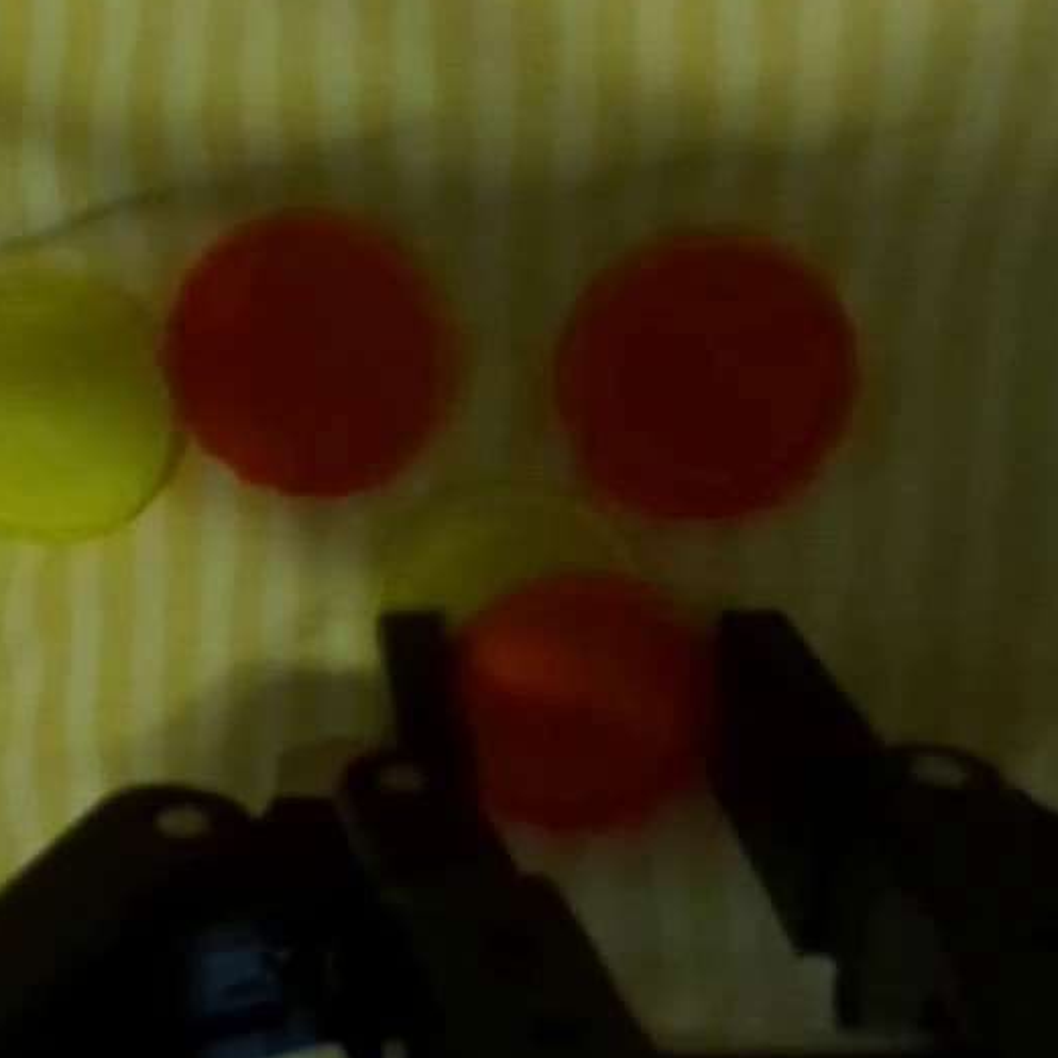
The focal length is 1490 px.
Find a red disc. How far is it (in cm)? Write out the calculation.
Location: (709, 346)
Edge pixels: (556, 377), (857, 377)
Apparent size = 857 - 556 = 301 px
True size ≈ 3.2 cm
Distance from the camera = focal length × true size / apparent size = 1490 × 3.2 / 301 = 15.8 cm
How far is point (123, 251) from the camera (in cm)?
16.7
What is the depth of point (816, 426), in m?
0.164
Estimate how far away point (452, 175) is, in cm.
16.2
